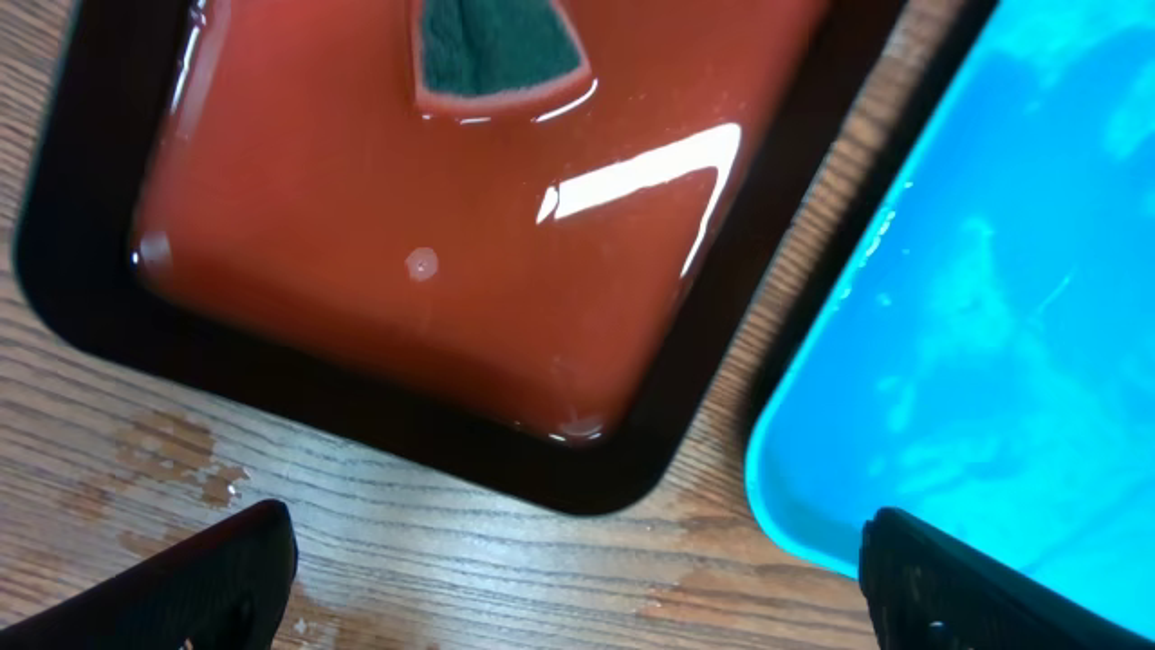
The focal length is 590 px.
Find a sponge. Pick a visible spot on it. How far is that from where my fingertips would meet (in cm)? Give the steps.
Where the fingertips would meet: pixel (574, 534), depth ≈ 9.5 cm
Sponge: pixel (498, 55), depth ≈ 15.8 cm
Forward = object depth − fingertip depth = 15.8 − 9.5 = 6.3 cm
Right of the fingertips ≈ -2.1 cm
Down from the fingertips ≈ -10.7 cm
Distance = √(forward² + right² + down²) = √(6.3² + (-2.1)² + (-10.7)²) = 12.6 cm
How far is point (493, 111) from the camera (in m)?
0.184
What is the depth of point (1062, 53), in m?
0.204
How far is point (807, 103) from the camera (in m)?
0.181
